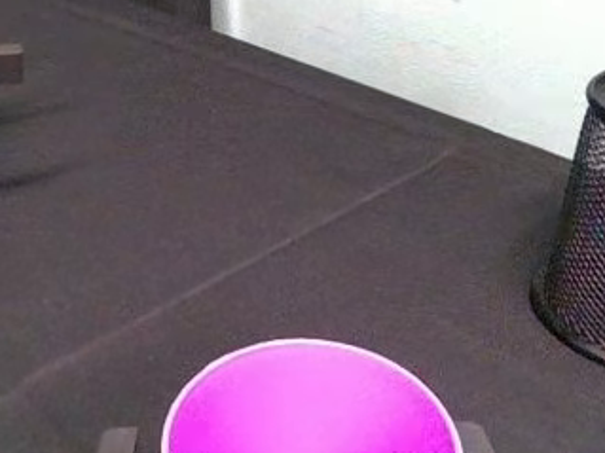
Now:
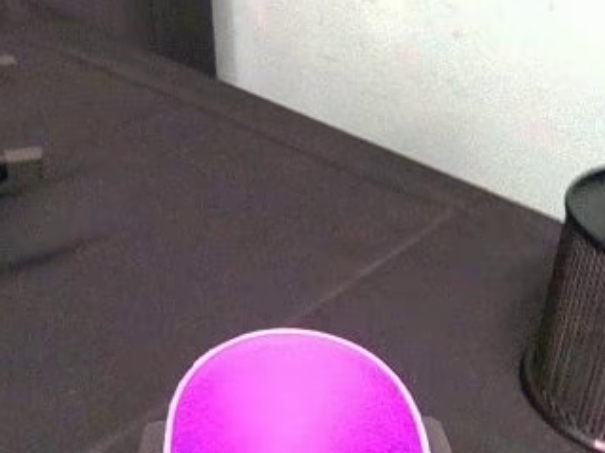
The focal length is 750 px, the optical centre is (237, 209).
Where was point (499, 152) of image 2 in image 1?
[498, 122]
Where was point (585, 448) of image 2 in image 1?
[602, 365]
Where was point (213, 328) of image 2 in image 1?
[201, 245]
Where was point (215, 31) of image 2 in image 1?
[210, 3]
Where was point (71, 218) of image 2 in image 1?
[52, 146]
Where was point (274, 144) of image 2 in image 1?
[268, 87]
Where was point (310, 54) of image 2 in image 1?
[306, 26]
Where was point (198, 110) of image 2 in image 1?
[190, 55]
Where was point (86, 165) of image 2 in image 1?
[71, 100]
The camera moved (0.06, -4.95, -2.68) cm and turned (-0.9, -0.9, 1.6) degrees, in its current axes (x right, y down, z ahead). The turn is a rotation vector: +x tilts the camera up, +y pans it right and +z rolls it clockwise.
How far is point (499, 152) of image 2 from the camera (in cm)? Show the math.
Same point in image 1: (498, 122)
Lens distortion: small
Without the rotation = (498, 122) rotated by (0.9, 0.9, -1.6) degrees = (509, 102)
Disparity in y = 102 − 152 = -50 px
Pixels from centre = 102 − 209 = -107 px
Depth = (focal length × move down − pixels from centre × move ahead) / disparity = (750 × (-4.95) − (-107) × (-2.68)) / (-50) = (-3712.5 − 286.76) / (-50) = -3999.26 / (-50) = 80.0 cm
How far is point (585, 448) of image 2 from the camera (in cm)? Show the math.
Same point in image 1: (602, 365)
Lens distortion: small
Without the rotation = (602, 365) rotated by (0.9, 0.9, -1.6) degrees = (620, 343)
Disparity in y = 343 − 448 = -105 px
Pixels from centre = 343 − 209 = 134 px
Depth = (focal length × move down − pixels from centre × move ahead) / disparity = (750 × (-4.95) − 134 × (-2.68)) / (-105) = (-3712.5 − (-359.12)) / (-105) = -3353.38 / (-105) = 31.9 cm
